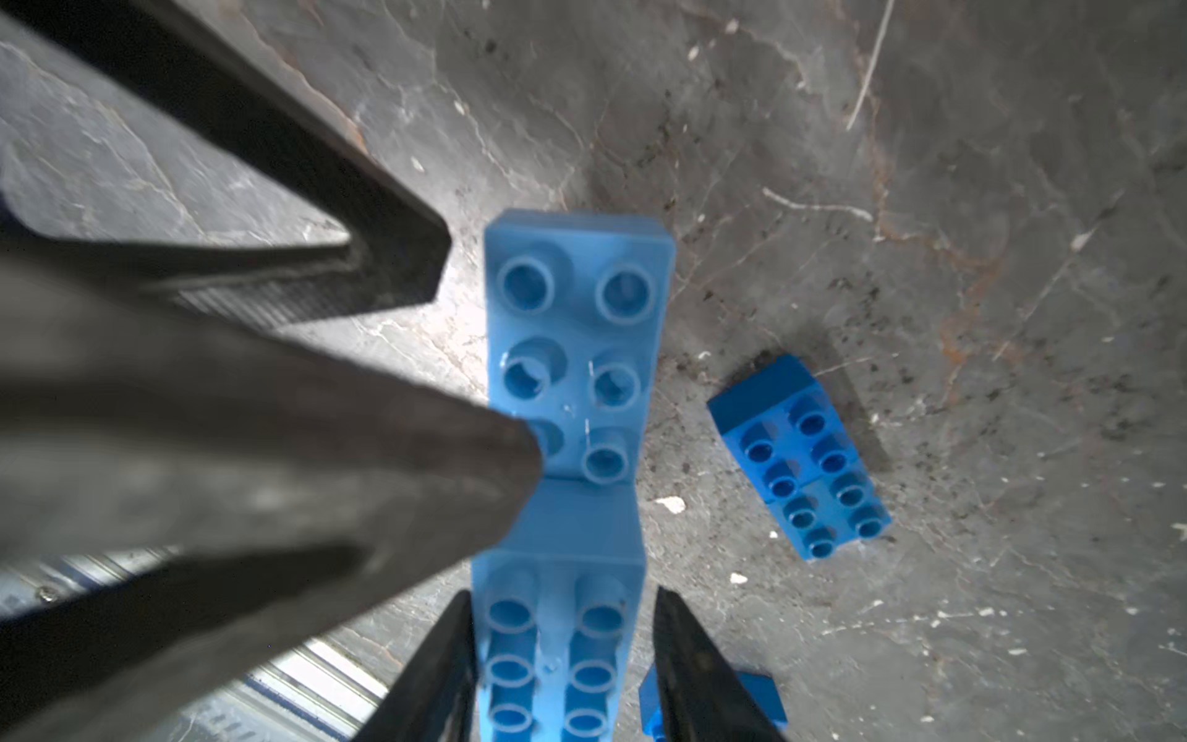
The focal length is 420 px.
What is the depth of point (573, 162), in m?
0.11
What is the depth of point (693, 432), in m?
0.15
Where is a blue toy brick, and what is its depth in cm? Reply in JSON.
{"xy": [781, 428], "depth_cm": 12.6}
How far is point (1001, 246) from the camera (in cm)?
11.9
